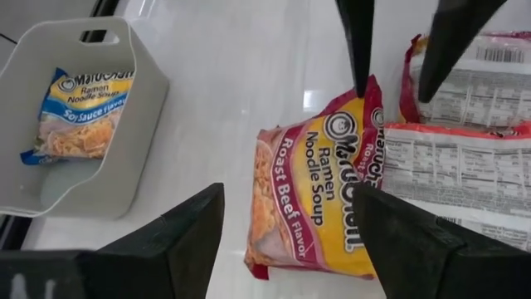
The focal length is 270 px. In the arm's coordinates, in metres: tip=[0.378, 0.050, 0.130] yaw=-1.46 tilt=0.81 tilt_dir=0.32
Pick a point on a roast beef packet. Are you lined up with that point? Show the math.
Roast beef packet: at (315, 199)
Where the gripper would land, going straight down: (308, 229)
Error right in the picture ≈ 0.006 m
Error up in the picture ≈ 0.018 m
Picture right, in the arm's axes = (cos(yaw), sin(yaw)) = (cos(-1.46), sin(-1.46)) = (0.111, -0.994)
Picture up, in the arm's axes = (-sin(yaw), cos(yaw)) = (0.994, 0.111)
Move = error right × picture right + error up × picture up = 0.006 × (0.111, -0.994) + 0.018 × (0.994, 0.111) = (0.019, -0.004) m
Goal = tip + move = (0.378, 0.050) + (0.019, -0.004) = (0.397, 0.046) m
Length of the move = √(0.019² + (-0.004)²) = 0.019 m
Lined up (within 0.02 m)? 0.019 < 0.02, so yes
